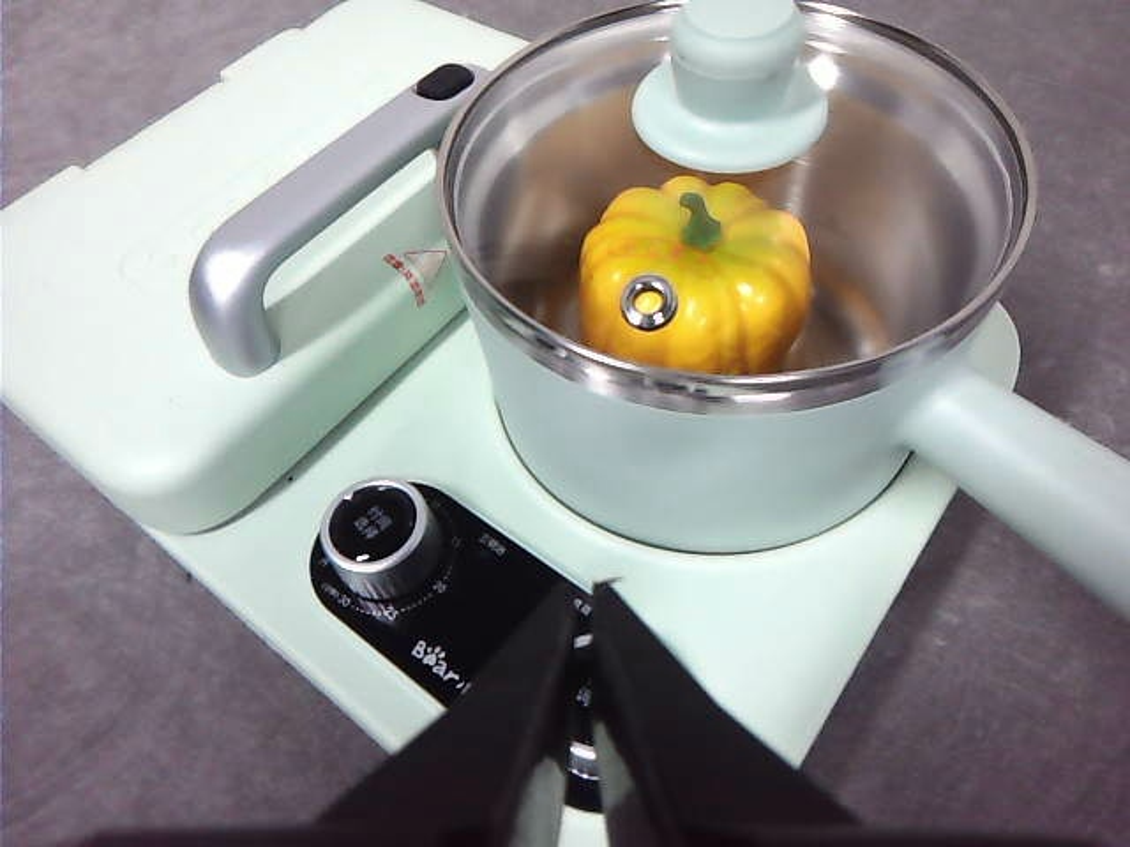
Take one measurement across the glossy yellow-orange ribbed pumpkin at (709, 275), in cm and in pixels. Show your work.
Real size ≈ 7.7 cm
Edges: (579, 257), (810, 290)
Size in pixels = sqrt((810 - 579)^2 + (290 - 257)^2) = 233 px
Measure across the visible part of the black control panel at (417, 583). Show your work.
Real size ≈ 5.1 cm
Edges: (370, 643), (474, 514)
Size in pixels = sqrt((474 - 370)^2 + (643 - 514)^2) = 166 px
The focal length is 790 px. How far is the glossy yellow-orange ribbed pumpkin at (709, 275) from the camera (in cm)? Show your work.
Depth = focal length * real size / size in pixels = 790 * 7.7 / 233 = 26.1 cm
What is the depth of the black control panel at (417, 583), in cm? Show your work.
Depth = focal length * real size / size in pixels = 790 * 5.1 / 166 = 24.3 cm
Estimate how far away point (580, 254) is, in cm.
28.3
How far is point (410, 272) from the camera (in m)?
0.29
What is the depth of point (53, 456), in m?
0.36
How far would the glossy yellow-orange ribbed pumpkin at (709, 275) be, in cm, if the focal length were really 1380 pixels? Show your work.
Depth = focal length * real size / size in pixels = 1380 * 7.7 / 233 = 45.6 cm
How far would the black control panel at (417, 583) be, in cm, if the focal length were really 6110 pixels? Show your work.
Depth = focal length * real size / size in pixels = 6110 * 5.1 / 166 = 187.7 cm
